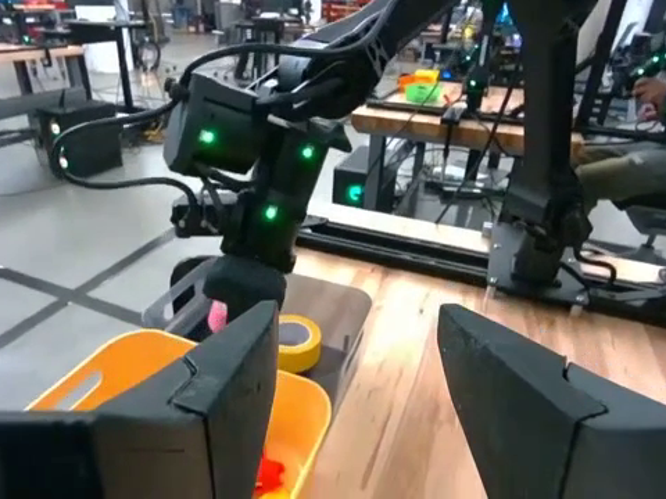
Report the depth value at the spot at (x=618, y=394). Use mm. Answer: roughly 64 mm
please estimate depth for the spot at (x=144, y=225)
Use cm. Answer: roughly 266.8 cm
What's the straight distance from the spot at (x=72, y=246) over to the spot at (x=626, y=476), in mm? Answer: roughly 2758 mm
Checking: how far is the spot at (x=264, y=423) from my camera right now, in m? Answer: roughly 0.091 m
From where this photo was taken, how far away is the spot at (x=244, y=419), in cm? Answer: roughly 7.7 cm
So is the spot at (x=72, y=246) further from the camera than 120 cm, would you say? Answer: yes
